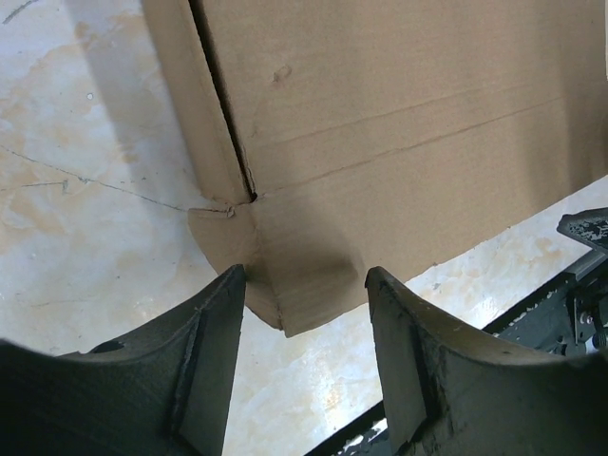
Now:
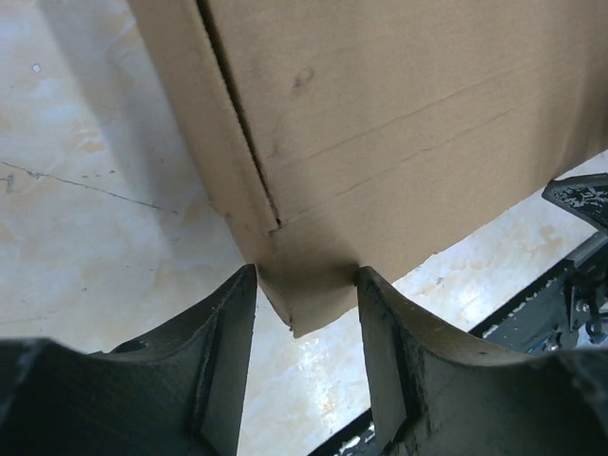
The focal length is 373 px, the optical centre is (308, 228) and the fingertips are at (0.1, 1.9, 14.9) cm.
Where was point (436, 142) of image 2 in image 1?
[408, 144]
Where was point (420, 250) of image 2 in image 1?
[414, 254]
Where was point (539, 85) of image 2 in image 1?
[508, 106]
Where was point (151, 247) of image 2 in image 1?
[174, 243]
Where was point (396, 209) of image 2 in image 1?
[377, 204]
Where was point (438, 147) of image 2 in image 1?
[411, 149]
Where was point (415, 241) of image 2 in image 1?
[406, 243]
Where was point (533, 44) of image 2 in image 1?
[500, 68]
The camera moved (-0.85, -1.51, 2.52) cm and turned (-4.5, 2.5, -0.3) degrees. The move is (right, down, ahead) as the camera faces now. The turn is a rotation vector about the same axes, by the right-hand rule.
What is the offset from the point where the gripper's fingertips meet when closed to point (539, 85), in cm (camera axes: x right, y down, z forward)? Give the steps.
In image 1: (508, 106)
Lens distortion: small
With the camera's turn undone = (508, 106) rotated by (4.5, -2.5, 0.3) degrees = (494, 77)
Disparity in x = 494 - 539 = -45 px
Pixels from centre = 494 - 308 = 186 px
Depth = (focal length · move right - pixels from centre · move ahead) / disparity = (373 · (-0.85) - 186 · 2.52) / (-45) = (-317.05 - 468.72) / (-45) = -785.77 / (-45) = 17.5 cm
Right of the camera ≈ 11.0 cm
Down from the camera ≈ -6.8 cm
Offset = (right, down, depth) - fingertips = (11.0, -6.8, 17.5) - (0.1, 1.9, 14.9) = (10.9, -8.7, 2.6) cm
Between the fingers? no
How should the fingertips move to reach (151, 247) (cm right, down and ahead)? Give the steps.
In image 1: (174, 243)
Lens distortion: small
With the camera's turn undone = (174, 243) rotated by (4.5, -2.5, 0.3) degrees = (155, 213)
Disparity in y = 213 - 247 = -34 px
Pixels from centre = 213 - 228 = -15 px
Depth = (focal length · move down - pixels from centre · move ahead) / disparity = (373 · (-1.51) - (-15) · 2.52) / (-34) = (-563.23 - (-37.8)) / (-34) = -525.43 / (-34) = 15.5 cm
Right of the camera = (x - centre x) · depth / focal length = (151 - 308) · 15.5 / 373 = -6.5 cm
Down from the camera = (y - centre y) · depth / focal length = (247 - 228) · 15.5 / 373 = 0.8 cm
Offset = (right, down, depth) - fingertips = (-6.5, 0.8, 15.5) - (0.1, 1.9, 14.9) = (-6.6, -1.1, 0.6) cm
Between the fingers? no
